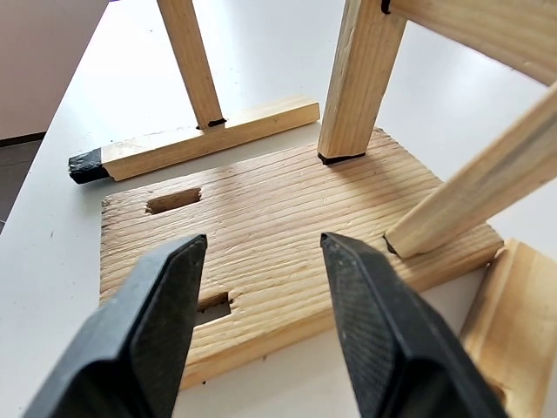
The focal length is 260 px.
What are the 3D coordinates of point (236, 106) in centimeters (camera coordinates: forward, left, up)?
(30.4, 4.3, 13.5)

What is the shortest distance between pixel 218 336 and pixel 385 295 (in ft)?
0.30

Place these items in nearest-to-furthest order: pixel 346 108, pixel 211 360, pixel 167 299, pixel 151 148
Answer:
pixel 167 299
pixel 211 360
pixel 346 108
pixel 151 148

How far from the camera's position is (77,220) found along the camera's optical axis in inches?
8.46

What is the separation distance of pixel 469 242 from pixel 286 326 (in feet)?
0.39

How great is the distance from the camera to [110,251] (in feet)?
0.54

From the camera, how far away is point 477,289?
0.529 feet

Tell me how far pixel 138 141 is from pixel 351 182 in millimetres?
192

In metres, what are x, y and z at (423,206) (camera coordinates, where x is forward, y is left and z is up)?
(0.127, -0.072, 0.008)

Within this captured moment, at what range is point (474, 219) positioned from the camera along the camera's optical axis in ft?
0.38

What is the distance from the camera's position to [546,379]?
0.12m

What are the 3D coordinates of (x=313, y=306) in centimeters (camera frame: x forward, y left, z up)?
(13.4, -2.0, -4.2)

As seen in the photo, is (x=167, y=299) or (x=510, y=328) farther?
(x=510, y=328)

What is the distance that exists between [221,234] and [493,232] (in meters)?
0.17

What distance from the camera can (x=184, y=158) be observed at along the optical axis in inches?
9.79

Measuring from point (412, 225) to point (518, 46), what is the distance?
0.260ft

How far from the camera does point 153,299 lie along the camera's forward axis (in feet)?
0.20

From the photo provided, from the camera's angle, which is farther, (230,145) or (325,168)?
(230,145)

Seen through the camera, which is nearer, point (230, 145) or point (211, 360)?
point (211, 360)

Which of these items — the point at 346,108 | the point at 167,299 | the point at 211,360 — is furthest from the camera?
the point at 346,108

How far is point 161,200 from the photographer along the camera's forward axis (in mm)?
192

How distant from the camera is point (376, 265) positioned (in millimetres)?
71

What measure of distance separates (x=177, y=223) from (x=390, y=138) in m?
0.18
